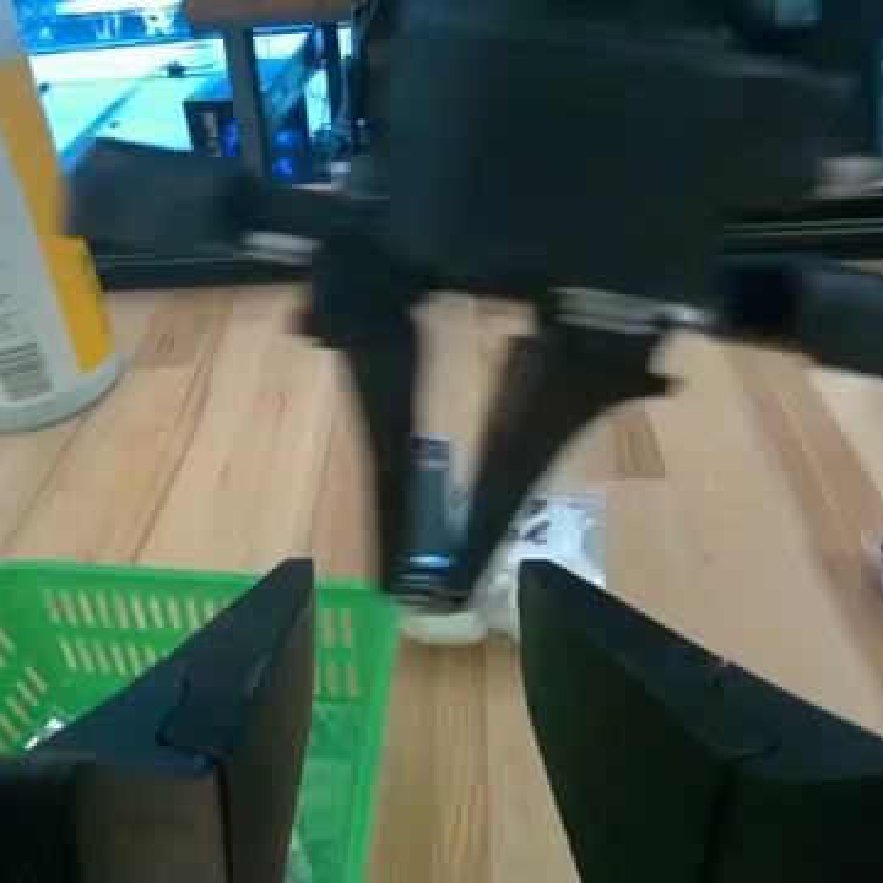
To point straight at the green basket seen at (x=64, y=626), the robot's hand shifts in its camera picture down.
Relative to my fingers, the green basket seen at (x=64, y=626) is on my left.
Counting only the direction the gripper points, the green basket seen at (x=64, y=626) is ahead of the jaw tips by 161 mm.
